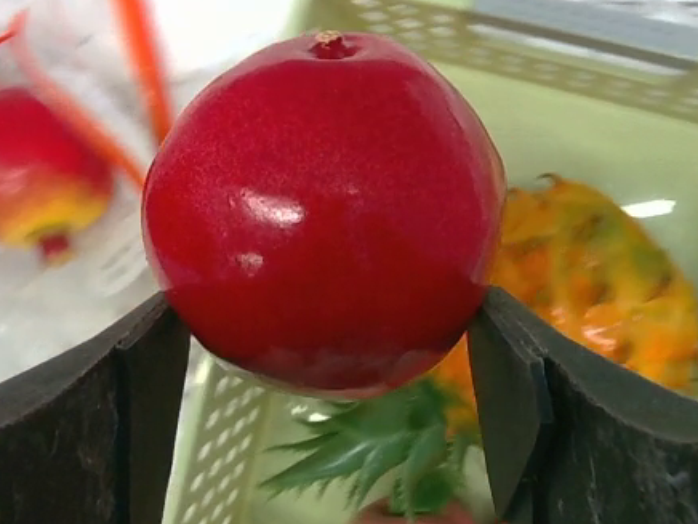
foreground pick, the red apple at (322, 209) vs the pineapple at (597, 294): The red apple.
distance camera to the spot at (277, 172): 10.4 centimetres.
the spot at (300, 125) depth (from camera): 10.4 centimetres.
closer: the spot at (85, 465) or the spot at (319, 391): The spot at (85, 465).
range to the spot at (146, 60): 33.6 centimetres.
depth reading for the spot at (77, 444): 8.5 centimetres.
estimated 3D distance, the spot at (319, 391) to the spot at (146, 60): 27.0 centimetres.
